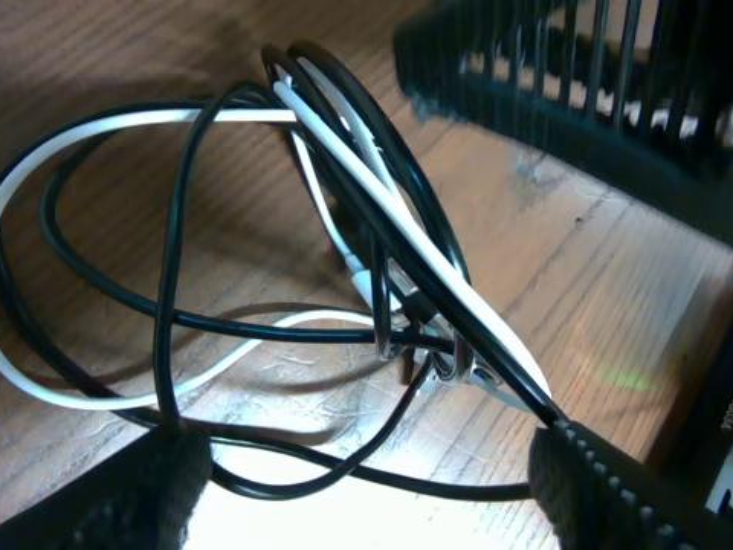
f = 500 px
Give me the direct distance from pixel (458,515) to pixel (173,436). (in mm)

149

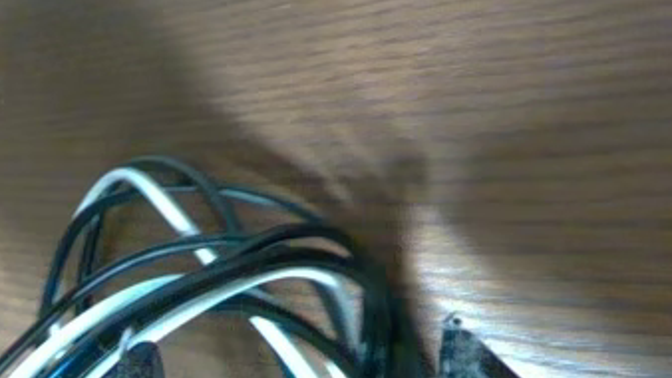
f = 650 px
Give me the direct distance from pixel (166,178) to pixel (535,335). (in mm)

110

